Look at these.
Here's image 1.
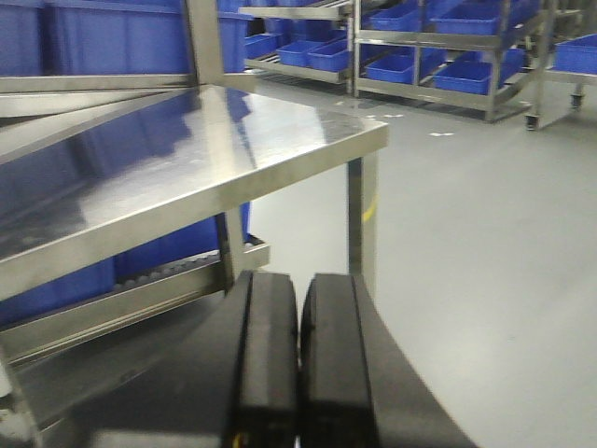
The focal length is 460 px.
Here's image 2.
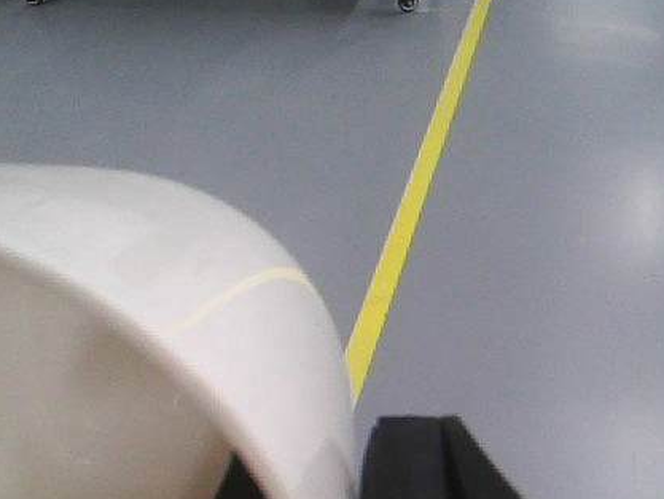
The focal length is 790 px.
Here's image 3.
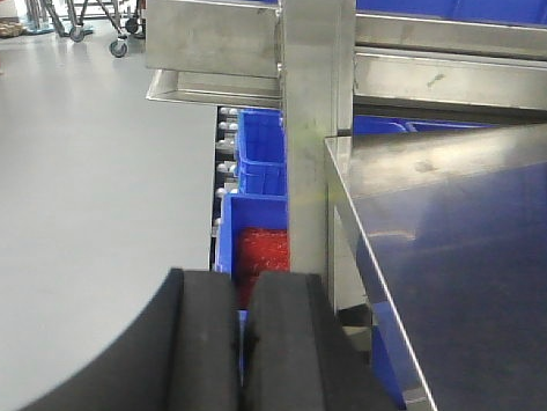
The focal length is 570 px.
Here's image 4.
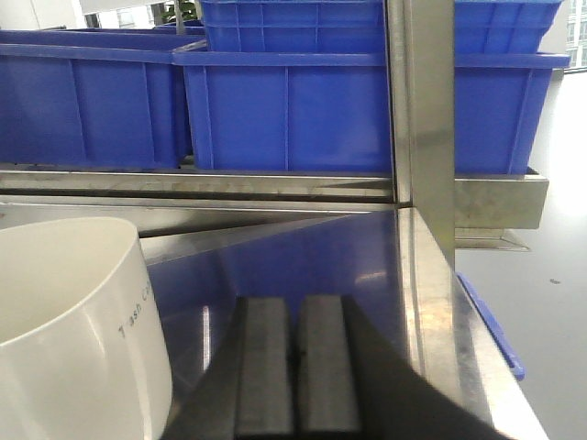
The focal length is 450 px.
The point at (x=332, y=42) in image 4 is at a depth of 0.55 meters.
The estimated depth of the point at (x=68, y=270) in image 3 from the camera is 1.68 meters.
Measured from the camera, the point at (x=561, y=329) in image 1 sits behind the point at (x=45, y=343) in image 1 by 0.32 meters.
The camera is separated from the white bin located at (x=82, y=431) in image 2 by 0.15 meters.
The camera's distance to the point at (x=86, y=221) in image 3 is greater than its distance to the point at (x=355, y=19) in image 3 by 1.42 meters.
